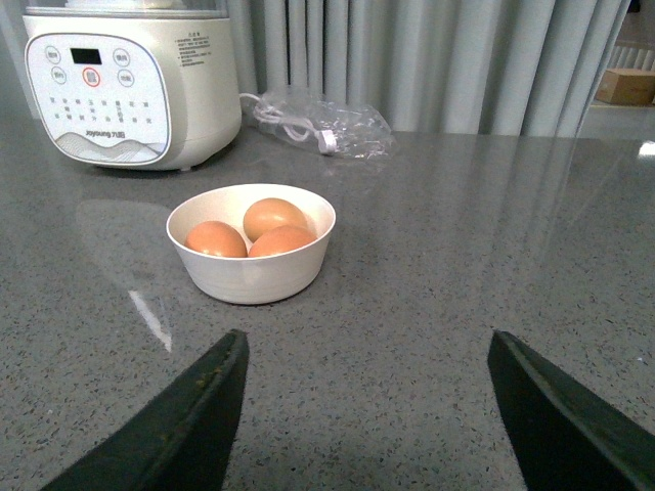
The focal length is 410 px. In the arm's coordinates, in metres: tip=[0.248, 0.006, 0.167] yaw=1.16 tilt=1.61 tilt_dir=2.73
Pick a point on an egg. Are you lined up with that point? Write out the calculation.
Egg: at (212, 237)
Spot straight below the gripper: below the picture
Error right in the picture ~ -0.089 m
Error up in the picture ~ 0.171 m
Picture right, in the arm's axes = (cos(yaw), sin(yaw)) = (cos(1.16), sin(1.16)) = (0.399, 0.917)
Picture up, in the arm's axes = (-sin(yaw), cos(yaw)) = (-0.917, 0.399)
Move = error right * picture right + error up * picture up = -0.089 * (0.399, 0.917) + 0.171 * (-0.917, 0.399) = (-0.192, -0.013) m
Goal = tip + move = (0.248, 0.006) + (-0.192, -0.013) = (0.056, -0.007) m
Length of the move = sqrt((-0.192)**2 + (-0.013)**2) = 0.192 m
Lined up (within 0.02 m)? 0.192 >= 0.02, so no
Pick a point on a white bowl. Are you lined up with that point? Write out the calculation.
White bowl: at (235, 280)
Spot straight below the gripper: below the picture
Error right in the picture ~ -0.067 m
Error up in the picture ~ 0.140 m
Picture right, in the arm's axes = (cos(yaw), sin(yaw)) = (cos(1.16), sin(1.16)) = (0.399, 0.917)
Picture up, in the arm's axes = (-sin(yaw), cos(yaw)) = (-0.917, 0.399)
Move = error right * picture right + error up * picture up = -0.067 * (0.399, 0.917) + 0.140 * (-0.917, 0.399) = (-0.155, -0.006) m
Goal = tip + move = (0.248, 0.006) + (-0.155, -0.006) = (0.093, 0.000) m
Length of the move = sqrt((-0.155)**2 + (-0.006)**2) = 0.155 m
Lined up (within 0.02 m)? 0.155 >= 0.02, so no
